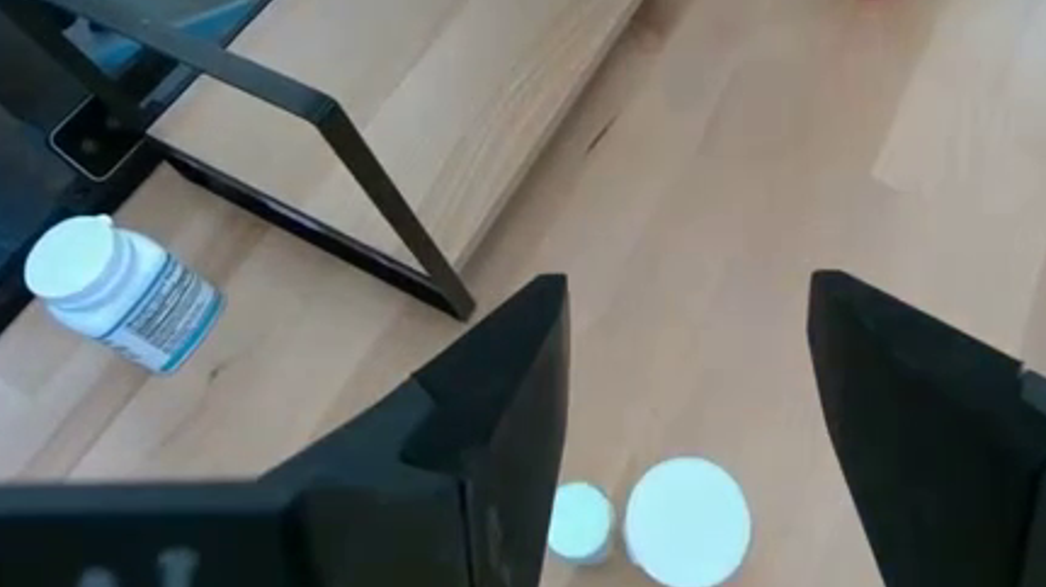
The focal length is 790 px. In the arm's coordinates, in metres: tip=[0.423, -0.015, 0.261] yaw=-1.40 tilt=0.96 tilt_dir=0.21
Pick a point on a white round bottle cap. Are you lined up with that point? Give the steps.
White round bottle cap: at (688, 513)
Going straight down, the gripper lands at: (688, 554)
Offset right in the image: about 0.000 m
Offset up in the image: about 0.014 m
Image right, in the arm's axes = (cos(yaw), sin(yaw)) = (cos(-1.40), sin(-1.40)) = (0.170, -0.985)
Image up, in the arm's axes = (-sin(yaw), cos(yaw)) = (0.985, 0.170)
Move = offset right * image right + offset up * image up = 0.000 * (0.170, -0.985) + 0.014 * (0.985, 0.170) = (0.014, 0.002) m
Goal = tip + move = (0.423, -0.015) + (0.014, 0.002) = (0.437, -0.013) m
Distance to move = sqrt(0.014^2 + 0.002^2) = 0.014 m
Lined up (within 0.02 m)? 0.014 < 0.02, so yes
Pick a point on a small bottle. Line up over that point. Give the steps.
Small bottle: at (117, 289)
Going straight down, the gripper lands at: (688, 554)
Offset right in the image: about -0.249 m
Offset up in the image: about 0.109 m
Image right, in the arm's axes = (cos(yaw), sin(yaw)) = (cos(-1.40), sin(-1.40)) = (0.170, -0.985)
Image up, in the arm's axes = (-sin(yaw), cos(yaw)) = (0.985, 0.170)
Move = offset right * image right + offset up * image up = -0.249 * (0.170, -0.985) + 0.109 * (0.985, 0.170) = (0.065, 0.264) m
Goal = tip + move = (0.423, -0.015) + (0.065, 0.264) = (0.488, 0.249) m
Distance to move = sqrt(0.065^2 + 0.264^2) = 0.272 m
Lined up already (within 0.02 m)? 0.272 >= 0.02, so no
